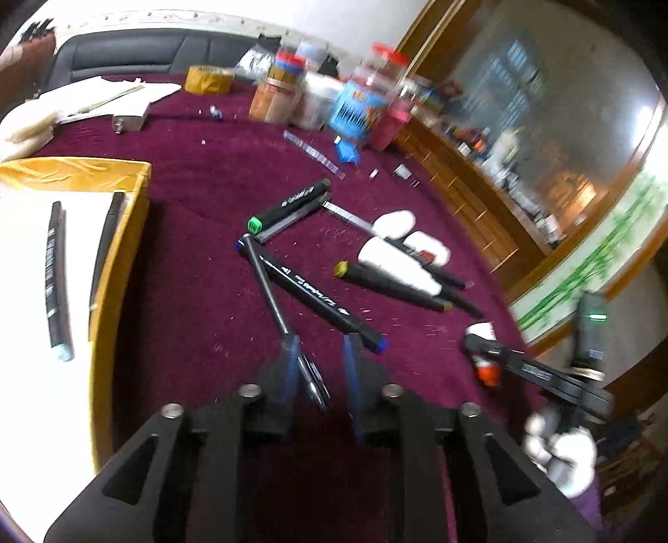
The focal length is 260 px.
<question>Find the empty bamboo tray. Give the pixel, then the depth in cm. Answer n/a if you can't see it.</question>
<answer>n/a</answer>
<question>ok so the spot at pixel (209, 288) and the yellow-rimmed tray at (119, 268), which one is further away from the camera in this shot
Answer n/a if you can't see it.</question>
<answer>spot at pixel (209, 288)</answer>
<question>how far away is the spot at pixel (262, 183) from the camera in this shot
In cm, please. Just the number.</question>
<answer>28.1</answer>
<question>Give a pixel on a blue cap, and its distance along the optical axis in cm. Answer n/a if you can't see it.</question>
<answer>(381, 344), 20.0 centimeters</answer>
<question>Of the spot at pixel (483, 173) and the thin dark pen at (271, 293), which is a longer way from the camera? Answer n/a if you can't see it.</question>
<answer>spot at pixel (483, 173)</answer>
